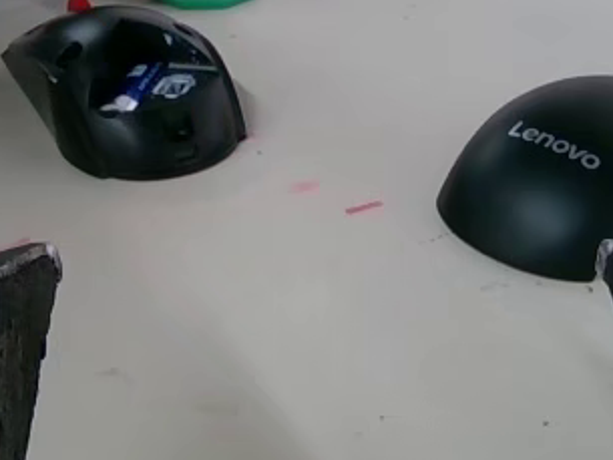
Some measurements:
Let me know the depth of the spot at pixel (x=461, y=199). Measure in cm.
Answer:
22.2 cm
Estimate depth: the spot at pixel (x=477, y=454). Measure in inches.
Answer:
6.2 in
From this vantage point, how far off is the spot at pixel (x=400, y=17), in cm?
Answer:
36.8 cm
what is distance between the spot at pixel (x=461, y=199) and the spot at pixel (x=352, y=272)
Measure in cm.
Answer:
4.0 cm
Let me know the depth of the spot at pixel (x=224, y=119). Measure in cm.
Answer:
25.0 cm
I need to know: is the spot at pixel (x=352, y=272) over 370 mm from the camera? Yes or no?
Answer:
No
